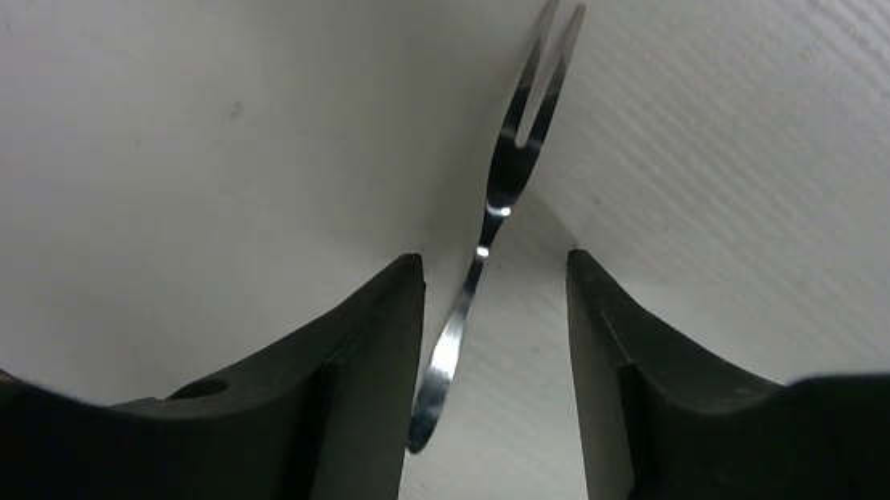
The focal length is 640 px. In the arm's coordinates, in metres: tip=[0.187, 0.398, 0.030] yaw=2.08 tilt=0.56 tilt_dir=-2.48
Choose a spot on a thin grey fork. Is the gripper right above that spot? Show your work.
Thin grey fork: at (516, 158)
Going straight down, the gripper lands at: (496, 260)
Error right in the image ≈ 0.006 m
Error up in the image ≈ 0.025 m
Image right, in the arm's axes = (cos(yaw), sin(yaw)) = (cos(2.08), sin(2.08)) = (-0.487, 0.873)
Image up, in the arm's axes = (-sin(yaw), cos(yaw)) = (-0.873, -0.487)
Move = error right × image right + error up × image up = 0.006 × (-0.487, 0.873) + 0.025 × (-0.873, -0.487) = (-0.025, -0.007) m
Goal = tip + move = (0.187, 0.398) + (-0.025, -0.007) = (0.162, 0.391) m
Distance to move = √((-0.025)² + (-0.007)²) = 0.026 m
Lined up (within 0.02 m)? 0.026 ≥ 0.02, so no
